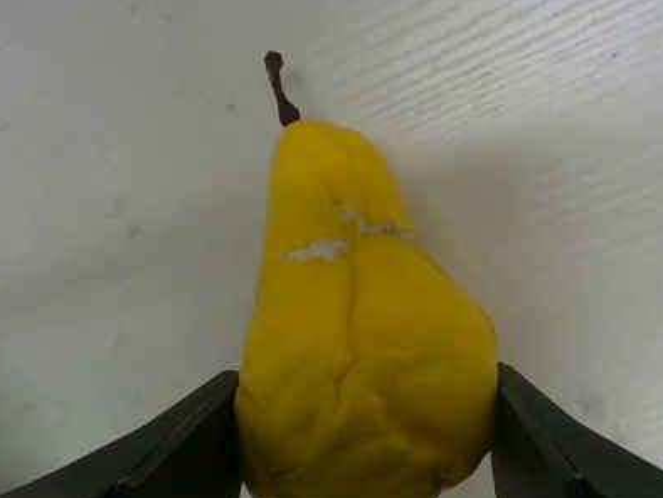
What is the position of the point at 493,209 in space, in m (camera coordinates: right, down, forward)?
(0.044, -0.010, 0.176)

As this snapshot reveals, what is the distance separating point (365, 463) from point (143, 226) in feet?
0.377

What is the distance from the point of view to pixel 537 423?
3.99 inches

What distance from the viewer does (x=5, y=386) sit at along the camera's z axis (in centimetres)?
22.0

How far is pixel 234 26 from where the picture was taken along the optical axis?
0.185m

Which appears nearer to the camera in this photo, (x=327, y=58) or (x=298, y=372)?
(x=298, y=372)

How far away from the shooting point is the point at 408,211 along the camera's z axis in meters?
0.182

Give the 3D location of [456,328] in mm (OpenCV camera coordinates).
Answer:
(23, 15, 120)

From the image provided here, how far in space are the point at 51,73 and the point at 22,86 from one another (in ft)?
0.033

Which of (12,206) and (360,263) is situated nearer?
(360,263)

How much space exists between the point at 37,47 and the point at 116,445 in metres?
0.139

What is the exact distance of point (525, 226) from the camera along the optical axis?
175 mm

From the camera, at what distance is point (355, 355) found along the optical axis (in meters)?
0.114

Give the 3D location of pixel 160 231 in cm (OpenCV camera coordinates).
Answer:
(-4.9, -0.5, 19.9)

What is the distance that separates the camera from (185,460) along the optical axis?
0.337 feet

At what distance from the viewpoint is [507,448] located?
0.114 m

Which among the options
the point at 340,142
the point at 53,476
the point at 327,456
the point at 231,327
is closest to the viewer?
the point at 53,476

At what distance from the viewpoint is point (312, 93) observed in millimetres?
183

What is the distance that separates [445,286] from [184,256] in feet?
0.315

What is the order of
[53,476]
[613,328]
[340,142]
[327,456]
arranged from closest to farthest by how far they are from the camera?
1. [53,476]
2. [327,456]
3. [340,142]
4. [613,328]

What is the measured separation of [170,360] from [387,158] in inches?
3.55

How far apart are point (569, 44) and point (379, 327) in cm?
9.7

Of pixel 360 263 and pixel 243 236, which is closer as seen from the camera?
pixel 360 263
